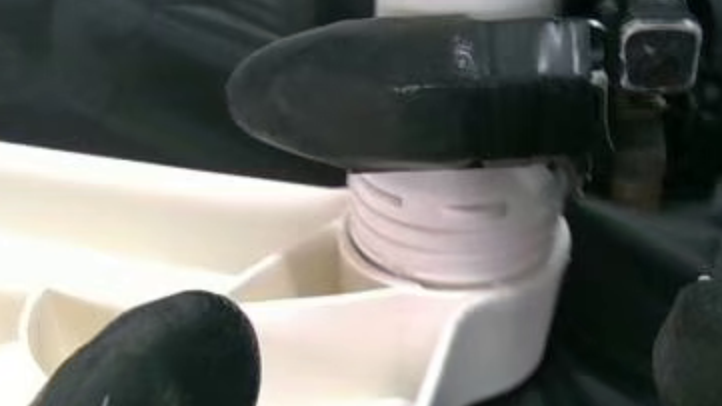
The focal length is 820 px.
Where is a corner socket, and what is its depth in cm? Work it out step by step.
Pixel: (459, 231)
Edge pixels: (342, 234), (556, 224)
Span in the image = sqrt((556 - 342)**2 + (234 - 224)**2) = 214 px
True span ~ 5.0 cm
Depth = focal length * true span / span in the image = 820 * 5.0 / 214 = 19.2 cm
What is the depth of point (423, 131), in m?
0.135
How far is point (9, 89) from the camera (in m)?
0.298
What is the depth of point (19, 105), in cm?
28.9
